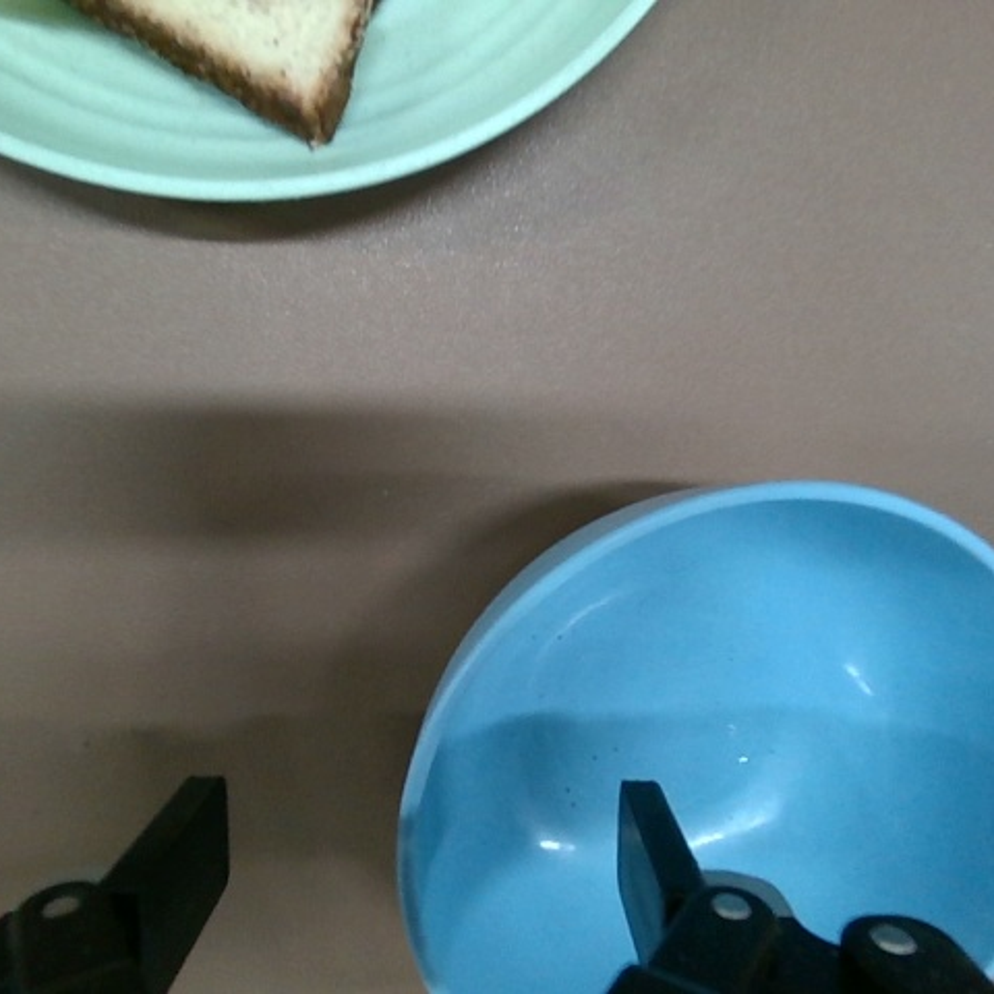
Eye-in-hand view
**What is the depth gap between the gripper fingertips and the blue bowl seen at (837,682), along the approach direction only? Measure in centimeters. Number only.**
2.4

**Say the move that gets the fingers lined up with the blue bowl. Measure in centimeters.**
9.5 right / 1.9 up

